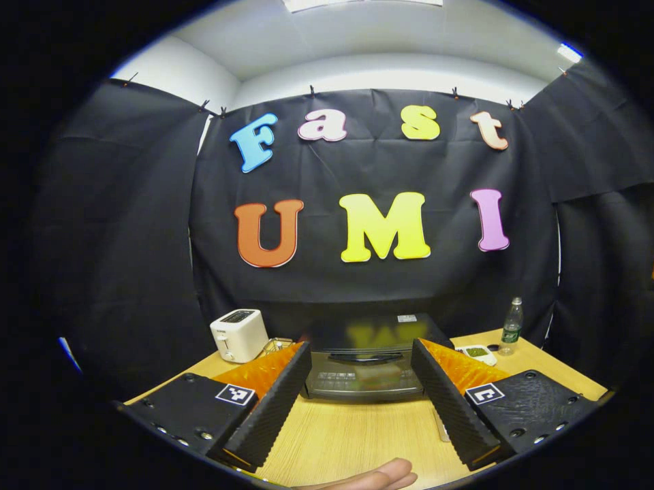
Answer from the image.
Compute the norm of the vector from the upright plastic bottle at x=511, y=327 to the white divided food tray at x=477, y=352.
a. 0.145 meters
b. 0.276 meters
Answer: a
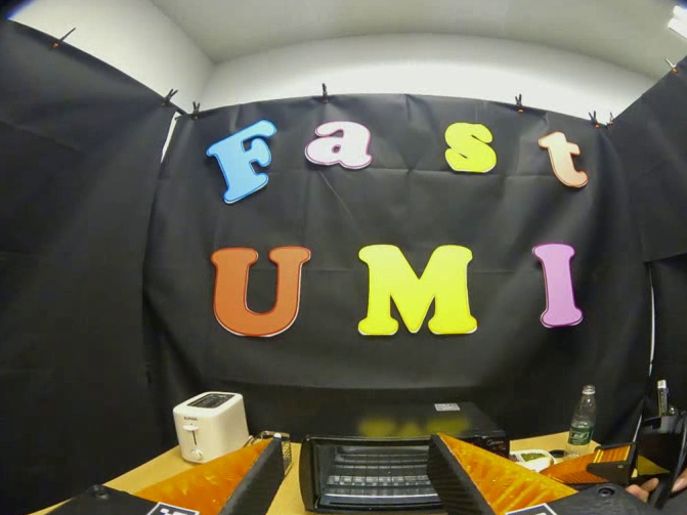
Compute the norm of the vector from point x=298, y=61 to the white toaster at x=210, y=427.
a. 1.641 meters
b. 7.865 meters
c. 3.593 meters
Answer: a
